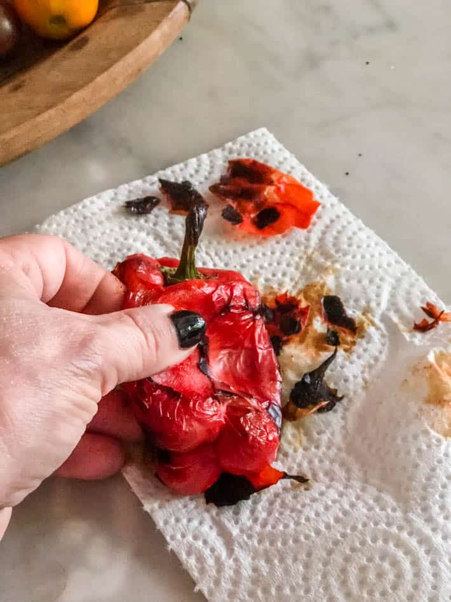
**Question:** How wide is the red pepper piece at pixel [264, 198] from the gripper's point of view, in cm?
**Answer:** 2.9 cm.

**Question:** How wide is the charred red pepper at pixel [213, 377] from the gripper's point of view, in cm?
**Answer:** 5.3 cm.

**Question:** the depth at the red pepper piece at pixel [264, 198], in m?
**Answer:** 0.410 m.

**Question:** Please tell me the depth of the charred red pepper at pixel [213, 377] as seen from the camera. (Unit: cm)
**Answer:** 33.7 cm.

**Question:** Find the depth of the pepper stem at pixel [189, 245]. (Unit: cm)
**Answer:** 34.3 cm.

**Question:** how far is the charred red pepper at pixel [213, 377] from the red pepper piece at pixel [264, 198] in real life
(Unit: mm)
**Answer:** 104 mm.

